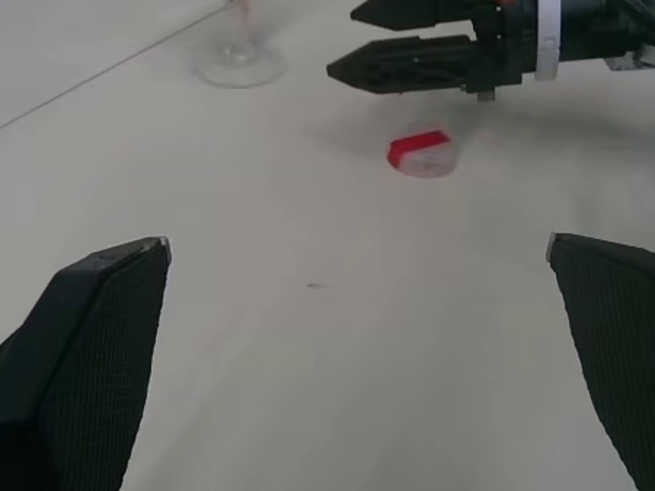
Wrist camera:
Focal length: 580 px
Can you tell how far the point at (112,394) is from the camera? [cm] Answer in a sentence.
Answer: The scene depth at the point at (112,394) is 7.5 centimetres.
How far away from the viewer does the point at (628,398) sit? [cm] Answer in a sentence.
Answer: Relative to the camera, the point at (628,398) sits at a depth of 8.1 centimetres.
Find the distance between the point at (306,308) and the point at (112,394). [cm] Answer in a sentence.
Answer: The point at (112,394) lies at a distance from the point at (306,308) of about 18.5 centimetres.
